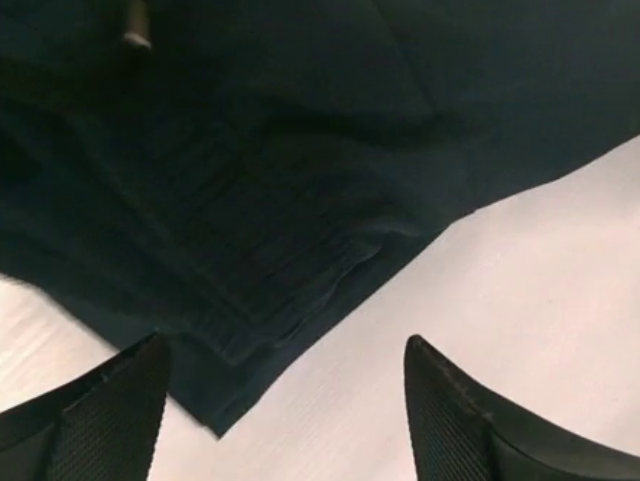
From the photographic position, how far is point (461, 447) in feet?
0.299

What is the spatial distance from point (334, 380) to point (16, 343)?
13.0cm

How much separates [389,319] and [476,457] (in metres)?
0.172

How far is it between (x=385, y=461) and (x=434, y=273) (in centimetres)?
10.0

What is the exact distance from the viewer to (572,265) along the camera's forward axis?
0.953 ft

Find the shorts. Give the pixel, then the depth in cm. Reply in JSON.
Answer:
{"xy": [278, 119], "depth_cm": 16.6}

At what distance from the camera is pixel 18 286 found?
189 millimetres

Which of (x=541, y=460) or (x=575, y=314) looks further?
(x=575, y=314)

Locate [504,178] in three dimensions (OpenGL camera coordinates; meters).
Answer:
(0.065, 0.022, -0.202)

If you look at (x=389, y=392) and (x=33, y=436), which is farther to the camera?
(x=389, y=392)

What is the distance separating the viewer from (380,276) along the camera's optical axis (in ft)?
0.779

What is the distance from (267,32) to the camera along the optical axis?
157 mm

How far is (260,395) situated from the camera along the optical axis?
0.223 m

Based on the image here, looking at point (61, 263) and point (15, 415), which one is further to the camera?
point (61, 263)

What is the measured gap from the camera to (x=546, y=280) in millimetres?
286

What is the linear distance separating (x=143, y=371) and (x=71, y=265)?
0.048 metres

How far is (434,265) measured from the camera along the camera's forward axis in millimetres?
256

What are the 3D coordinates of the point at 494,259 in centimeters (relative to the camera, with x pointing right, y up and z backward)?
(8.2, -0.9, -26.9)
